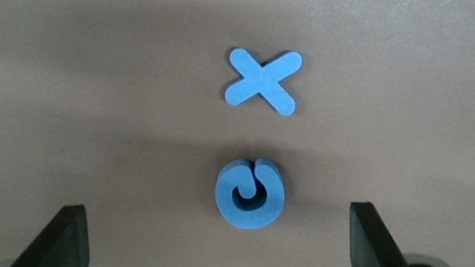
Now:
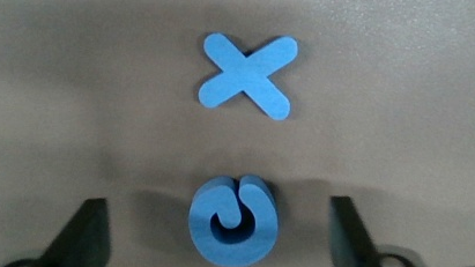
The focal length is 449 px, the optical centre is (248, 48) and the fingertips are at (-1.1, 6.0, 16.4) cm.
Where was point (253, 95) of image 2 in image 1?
[267, 96]
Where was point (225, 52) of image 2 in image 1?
[246, 63]
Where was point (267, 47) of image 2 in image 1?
[278, 60]
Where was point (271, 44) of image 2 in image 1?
[281, 57]
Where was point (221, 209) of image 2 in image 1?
[241, 184]
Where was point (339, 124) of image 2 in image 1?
[334, 119]
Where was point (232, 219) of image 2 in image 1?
[249, 191]
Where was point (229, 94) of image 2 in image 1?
[248, 95]
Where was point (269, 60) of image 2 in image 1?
[280, 69]
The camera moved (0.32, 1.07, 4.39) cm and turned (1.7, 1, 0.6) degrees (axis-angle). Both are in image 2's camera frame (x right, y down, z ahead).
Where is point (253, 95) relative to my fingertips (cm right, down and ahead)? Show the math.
Same point in image 1: (267, 96)
Lens distortion: small
With the camera's turn undone = (267, 96) rotated by (-1.7, -1, -0.6) degrees = (260, 109)
Shift in y = 109 - 95 = 14 px
Pixels from centre = 109 - 48 = 61 px
Depth = (focal length * move down - pixels from centre * move ahead) / shift = (449 * 1.07 - 61 * 4.39) / 14 = (480.43 - 267.79) / 14 = 212.64 / 14 = 15.2 cm
Right of the camera = (x - centre x) * depth / focal length = (253 - 248) * 15.2 / 449 = 0.2 cm
Down from the camera = (y - centre y) * depth / focal length = (95 - 48) * 15.2 / 449 = 1.6 cm
Offset = (right, down, depth) - fingertips = (0.2, 1.6, 15.2) - (-1.1, 6.0, 16.4) = (1.3, -4.4, -1.2) cm
Would closing now pinch that exact spot? no
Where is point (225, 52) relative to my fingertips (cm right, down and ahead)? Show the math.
Same point in image 1: (246, 63)
Lens distortion: small
With the camera's turn undone = (246, 63) rotated by (-1.7, -1, -0.6) degrees = (238, 76)
Shift in y = 76 - 52 = 24 px
Pixels from centre = 76 - 48 = 28 px
Depth = (focal length * move down - pixels from centre * move ahead) / shift = (449 * 1.07 - 28 * 4.39) / 24 = (480.43 - 122.92) / 24 = 357.51 / 24 = 14.9 cm
Right of the camera = (x - centre x) * depth / focal length = (225 - 248) * 14.9 / 449 = -0.8 cm
Down from the camera = (y - centre y) * depth / focal length = (52 - 48) * 14.9 / 449 = 0.1 cm
Offset = (right, down, depth) - fingertips = (-0.8, 0.1, 14.9) - (-1.1, 6.0, 16.4) = (0.3, -5.9, -1.5) cm
Would closing now pinch that exact spot? no
